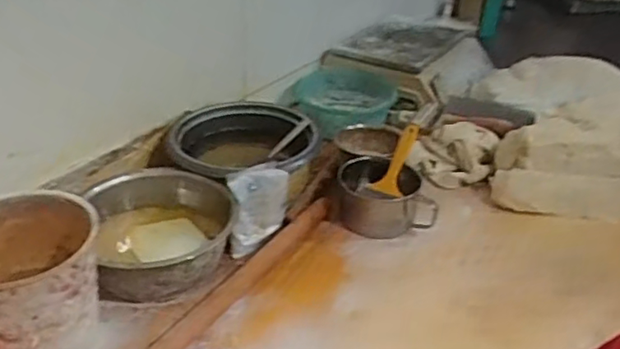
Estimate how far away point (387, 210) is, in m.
0.974
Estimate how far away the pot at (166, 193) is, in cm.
90.4
